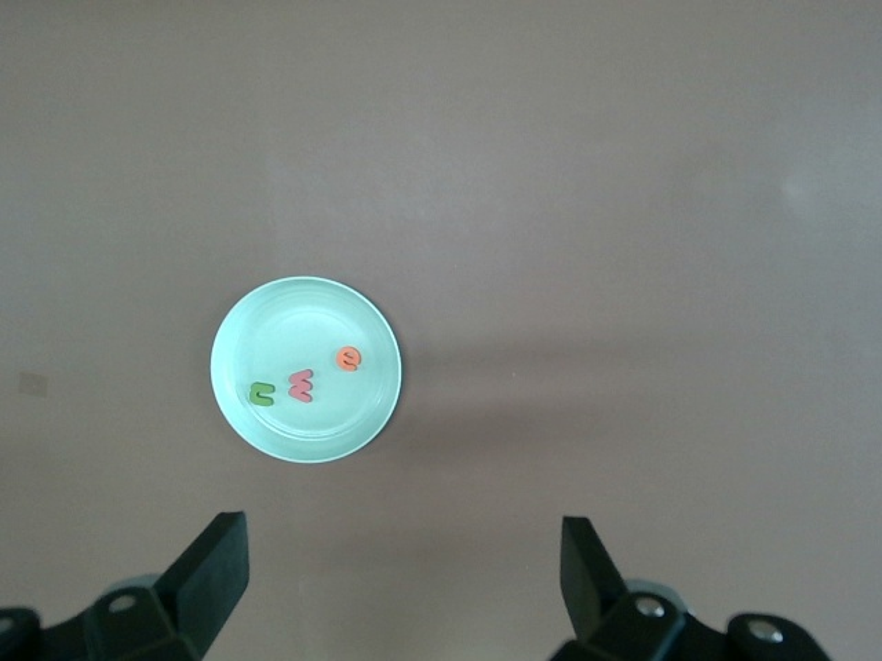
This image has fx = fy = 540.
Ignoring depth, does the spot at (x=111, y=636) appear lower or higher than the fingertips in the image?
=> lower
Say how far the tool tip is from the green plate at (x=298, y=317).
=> 43.6 cm
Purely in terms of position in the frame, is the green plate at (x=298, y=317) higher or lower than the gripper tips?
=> higher
